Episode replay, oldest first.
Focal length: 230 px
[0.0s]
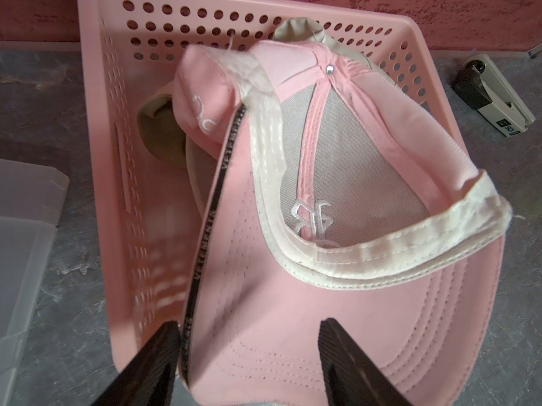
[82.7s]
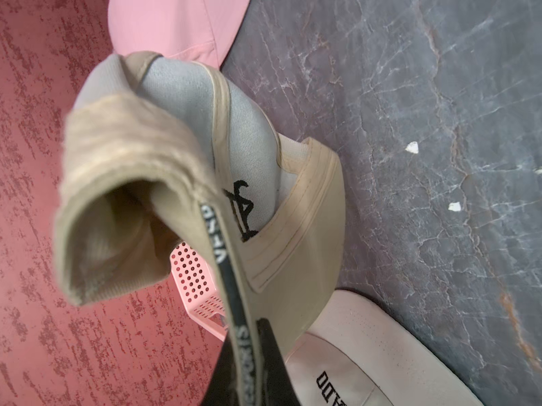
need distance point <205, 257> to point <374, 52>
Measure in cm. 19.1cm.
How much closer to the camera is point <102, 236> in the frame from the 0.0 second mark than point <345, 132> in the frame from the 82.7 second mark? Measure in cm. 8.9cm.
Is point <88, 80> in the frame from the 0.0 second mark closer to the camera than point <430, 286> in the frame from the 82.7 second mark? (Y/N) Y.
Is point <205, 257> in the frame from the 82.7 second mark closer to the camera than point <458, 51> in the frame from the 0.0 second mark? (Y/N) Y.
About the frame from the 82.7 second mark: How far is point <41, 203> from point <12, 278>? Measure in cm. 12.7cm.
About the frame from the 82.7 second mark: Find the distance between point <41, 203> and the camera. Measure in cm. 37.9cm.
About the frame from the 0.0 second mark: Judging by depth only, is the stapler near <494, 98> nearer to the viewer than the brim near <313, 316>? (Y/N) N.
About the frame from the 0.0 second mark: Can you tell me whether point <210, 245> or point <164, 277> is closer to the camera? Point <210, 245>.
